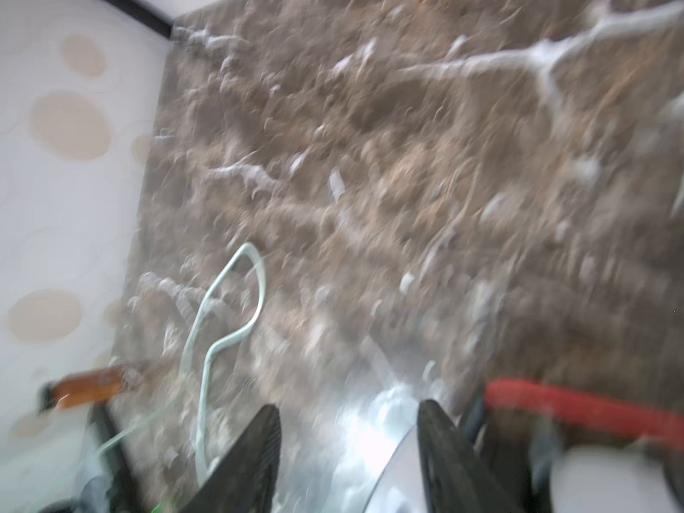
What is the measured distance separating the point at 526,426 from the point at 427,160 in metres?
0.16

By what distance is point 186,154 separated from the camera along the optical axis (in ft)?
1.46

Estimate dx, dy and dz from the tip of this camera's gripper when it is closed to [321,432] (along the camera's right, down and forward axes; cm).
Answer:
(-1.9, 9.2, 15.3)

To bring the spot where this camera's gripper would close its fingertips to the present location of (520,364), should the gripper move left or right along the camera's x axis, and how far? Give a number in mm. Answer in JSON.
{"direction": "right", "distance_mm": 99}

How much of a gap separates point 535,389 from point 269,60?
0.37 meters

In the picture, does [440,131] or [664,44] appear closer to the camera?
[664,44]

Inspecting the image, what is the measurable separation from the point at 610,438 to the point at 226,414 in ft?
1.12

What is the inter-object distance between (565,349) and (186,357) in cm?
43.1

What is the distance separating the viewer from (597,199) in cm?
14.3

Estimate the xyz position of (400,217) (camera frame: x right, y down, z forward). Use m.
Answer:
(0.044, -0.027, 0.213)

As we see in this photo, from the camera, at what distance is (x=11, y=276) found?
51.4 cm

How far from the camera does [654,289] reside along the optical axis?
13.0cm

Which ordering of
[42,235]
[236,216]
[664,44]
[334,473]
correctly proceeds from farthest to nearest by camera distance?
1. [42,235]
2. [236,216]
3. [334,473]
4. [664,44]

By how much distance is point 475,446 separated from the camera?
0.17 m

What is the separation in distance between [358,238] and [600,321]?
15.6 centimetres

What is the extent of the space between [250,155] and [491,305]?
11.54 inches

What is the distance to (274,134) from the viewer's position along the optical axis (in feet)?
1.03

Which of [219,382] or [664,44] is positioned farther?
[219,382]

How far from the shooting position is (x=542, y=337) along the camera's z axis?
0.509ft

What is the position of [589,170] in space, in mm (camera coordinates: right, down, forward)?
(129, -42, 146)

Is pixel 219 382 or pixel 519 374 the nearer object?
pixel 519 374

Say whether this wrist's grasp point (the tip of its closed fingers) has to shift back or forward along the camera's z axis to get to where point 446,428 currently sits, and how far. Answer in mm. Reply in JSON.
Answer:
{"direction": "back", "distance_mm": 17}

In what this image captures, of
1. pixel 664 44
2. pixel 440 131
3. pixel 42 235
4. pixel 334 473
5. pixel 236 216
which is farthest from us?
pixel 42 235

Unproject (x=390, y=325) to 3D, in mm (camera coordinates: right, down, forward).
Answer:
(36, 48, 213)

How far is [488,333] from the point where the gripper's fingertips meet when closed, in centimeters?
11.6

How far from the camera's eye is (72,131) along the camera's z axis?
51.1cm

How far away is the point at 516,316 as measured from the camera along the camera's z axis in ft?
0.54
